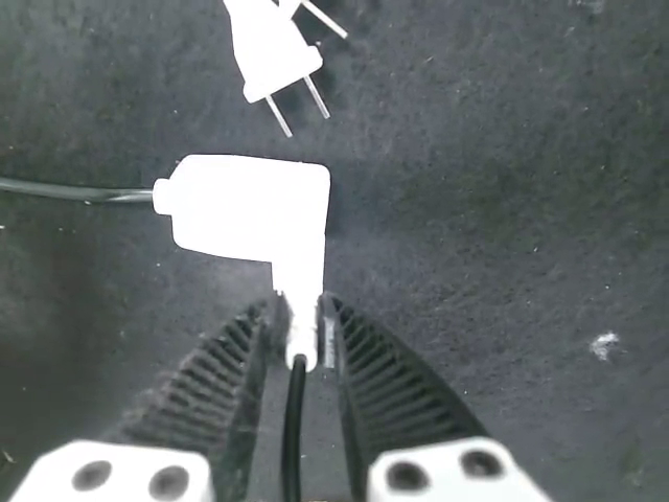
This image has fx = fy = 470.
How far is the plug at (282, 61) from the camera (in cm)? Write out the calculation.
Physical size ≈ 2.2 cm
Edge pixels: (241, 72), (319, 53)
Apparent size = √((319 − 241)² + (72 − 53)²) = 80 px
Depth = focal length × physical size / apparent size = 470 × 2.2 / 80 = 12.9 cm
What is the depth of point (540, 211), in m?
0.159
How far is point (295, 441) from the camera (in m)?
0.112
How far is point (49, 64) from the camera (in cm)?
14.3
